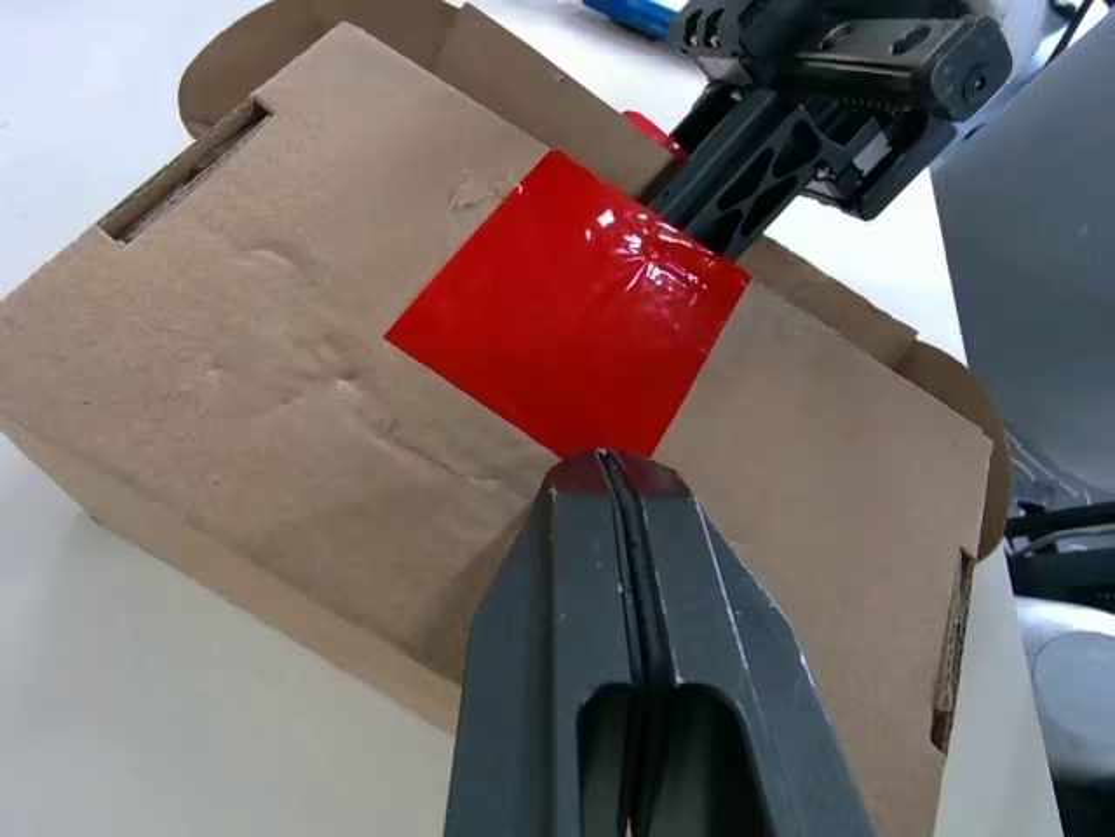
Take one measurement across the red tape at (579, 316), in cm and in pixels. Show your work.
True size ≈ 4.5 cm
Opposite edges: (466, 244), (689, 387)
Size in pixels = sqrt((689 - 466)^2 + (387 - 244)^2) = 265 px
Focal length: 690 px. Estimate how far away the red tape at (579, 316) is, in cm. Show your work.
Distance from the camera = focal length * true size / size in pixels = 690 * 4.5 / 265 = 11.7 cm
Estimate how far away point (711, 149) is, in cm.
13.0
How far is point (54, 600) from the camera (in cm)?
12.0
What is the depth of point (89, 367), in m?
0.092
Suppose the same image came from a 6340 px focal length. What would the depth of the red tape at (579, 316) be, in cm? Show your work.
Distance from the camera = focal length * true size / size in pixels = 6340 * 4.5 / 265 = 107.7 cm
